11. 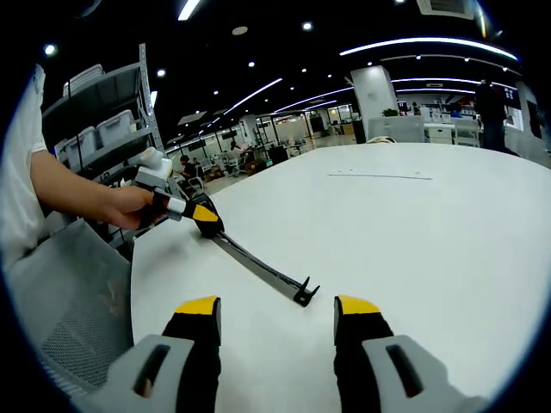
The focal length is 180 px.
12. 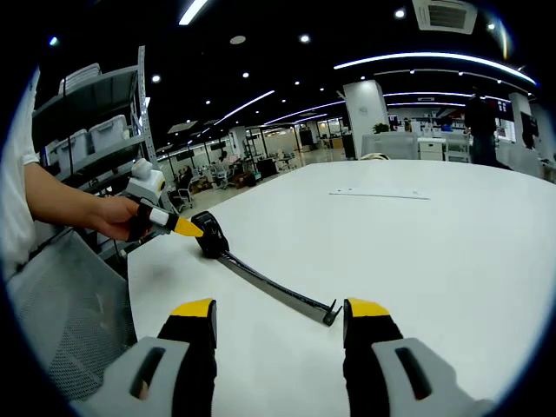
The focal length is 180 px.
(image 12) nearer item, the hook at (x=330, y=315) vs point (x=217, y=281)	The hook at (x=330, y=315).
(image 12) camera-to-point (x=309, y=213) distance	0.444 metres.
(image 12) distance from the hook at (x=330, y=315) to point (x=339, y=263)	0.103 metres.
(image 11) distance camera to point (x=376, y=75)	3.426 metres.
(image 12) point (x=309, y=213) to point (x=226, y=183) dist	5.024 metres.
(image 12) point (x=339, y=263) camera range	0.248 metres.
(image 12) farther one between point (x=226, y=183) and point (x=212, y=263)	Point (x=226, y=183).
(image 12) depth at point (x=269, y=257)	0.307 metres.
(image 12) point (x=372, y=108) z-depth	4.061 metres.
